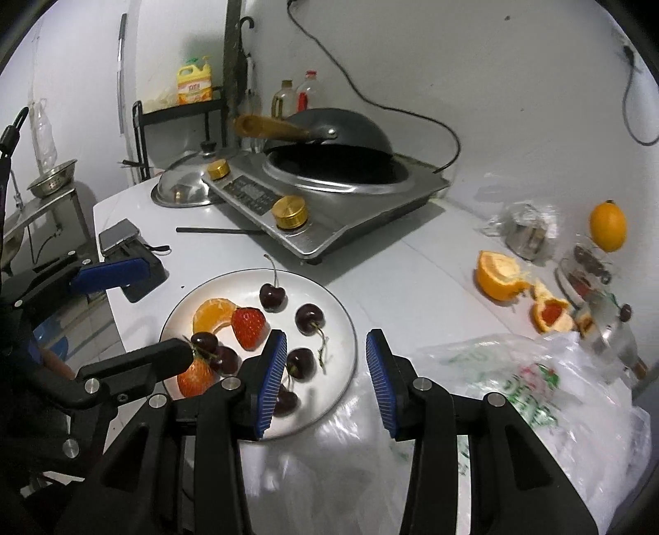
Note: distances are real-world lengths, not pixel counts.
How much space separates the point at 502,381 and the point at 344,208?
0.902ft

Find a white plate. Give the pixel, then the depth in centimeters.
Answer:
(247,280), 27.5 centimeters

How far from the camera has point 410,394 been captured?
0.244 ft

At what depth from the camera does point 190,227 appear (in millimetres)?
402

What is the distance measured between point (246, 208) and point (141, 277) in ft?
0.69

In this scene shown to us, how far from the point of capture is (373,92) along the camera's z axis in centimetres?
56.2

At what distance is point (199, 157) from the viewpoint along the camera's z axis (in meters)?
0.52

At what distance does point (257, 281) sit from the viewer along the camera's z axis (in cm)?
27.7

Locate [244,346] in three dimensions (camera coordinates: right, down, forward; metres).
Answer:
(-0.075, 0.071, 0.219)

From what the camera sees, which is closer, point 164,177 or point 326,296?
point 326,296

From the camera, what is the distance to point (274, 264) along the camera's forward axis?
34.1 cm

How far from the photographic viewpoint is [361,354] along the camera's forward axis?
24.4 centimetres

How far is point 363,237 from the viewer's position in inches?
16.04

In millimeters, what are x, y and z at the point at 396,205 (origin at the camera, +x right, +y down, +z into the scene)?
(98, -89, 337)

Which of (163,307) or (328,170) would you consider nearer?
(163,307)

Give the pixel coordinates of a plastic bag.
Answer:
[536,395]

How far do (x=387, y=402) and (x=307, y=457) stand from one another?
136 millimetres

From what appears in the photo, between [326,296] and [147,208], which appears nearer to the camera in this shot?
[326,296]

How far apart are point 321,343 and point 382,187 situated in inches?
9.46
